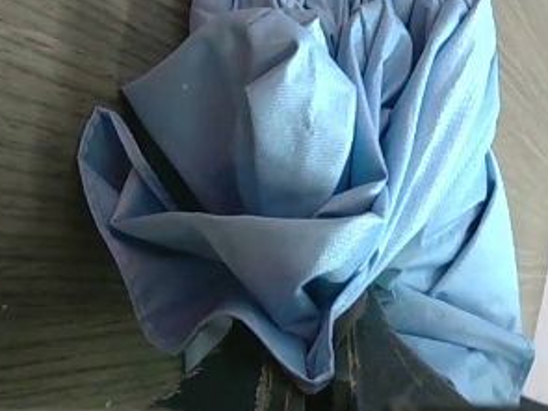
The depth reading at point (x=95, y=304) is 13.9 cm.
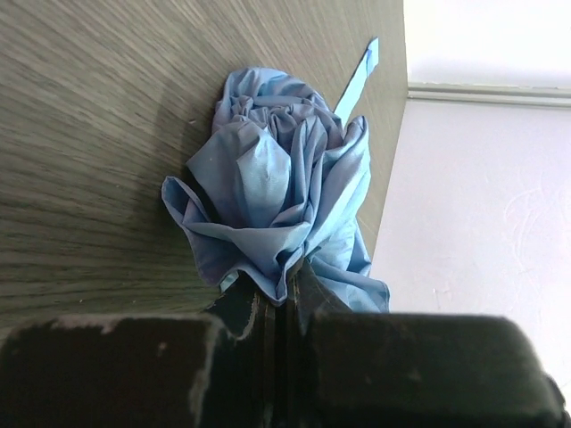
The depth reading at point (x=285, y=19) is 19.1 cm.
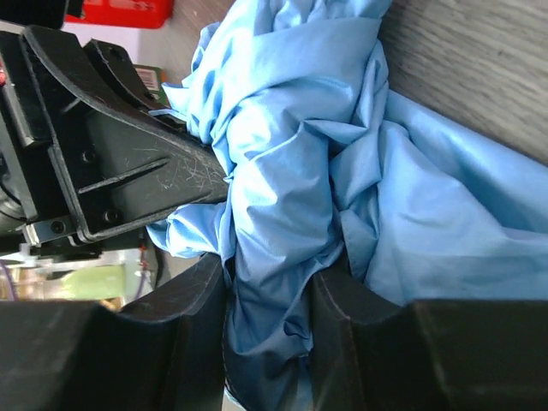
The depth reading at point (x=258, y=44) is 9.9 cm.
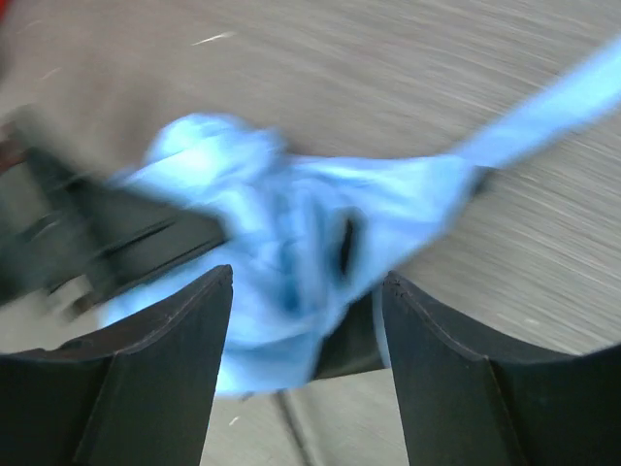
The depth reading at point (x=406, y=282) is 12.9 cm.
